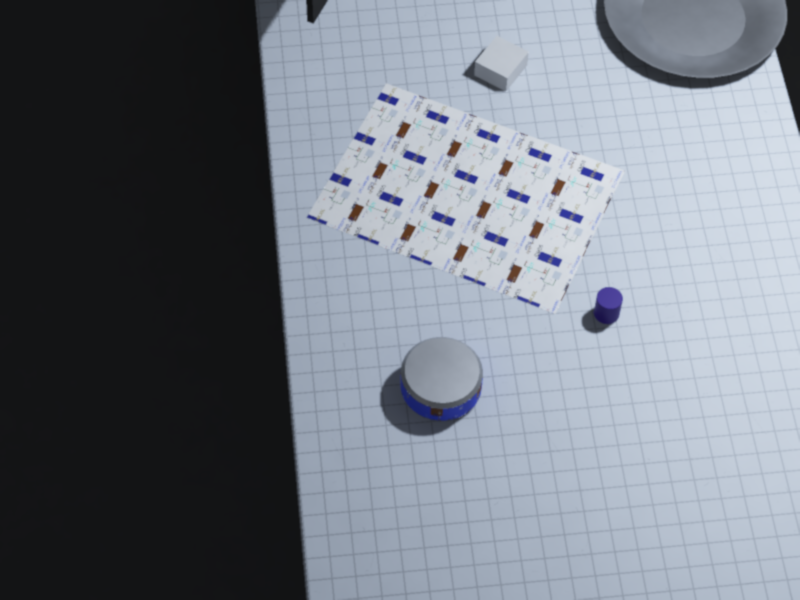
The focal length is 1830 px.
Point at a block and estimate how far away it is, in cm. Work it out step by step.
Location: (501, 63)
Edge pixels: (490, 83), (511, 43)
Apparent span = sqrt((511 - 490)^2 + (83 - 43)^2) = 45 px
Real span ≈ 5.4 cm
Depth = focal length * real span / apparent span = 1830 * 5.4 / 45 = 219.6 cm
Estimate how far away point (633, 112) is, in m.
2.109
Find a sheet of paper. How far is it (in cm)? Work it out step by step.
Location: (468, 197)
Edge pixels: (348, 148), (589, 242)
Apparent span = sqrt((589 - 348)^2 + (242 - 148)^2) = 259 px
Real span ≈ 29.4 cm
Depth = focal length * real span / apparent span = 1830 * 29.4 / 259 = 207.7 cm
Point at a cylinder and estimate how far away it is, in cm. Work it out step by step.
Location: (608, 305)
Edge pixels: (604, 323), (611, 287)
Apparent span = sqrt((611 - 604)^2 + (323 - 287)^2) = 37 px
Real span ≈ 4.0 cm
Depth = focal length * real span / apparent span = 1830 * 4.0 / 37 = 197.8 cm
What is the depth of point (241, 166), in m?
3.101
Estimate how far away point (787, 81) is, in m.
3.214
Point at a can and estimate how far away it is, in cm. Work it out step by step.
Location: (441, 378)
Edge pixels: (441, 337), (441, 420)
Apparent span = 420 - 337 = 83 px
Real span ≈ 8.8 cm
Depth = focal length * real span / apparent span = 1830 * 8.8 / 83 = 194.0 cm
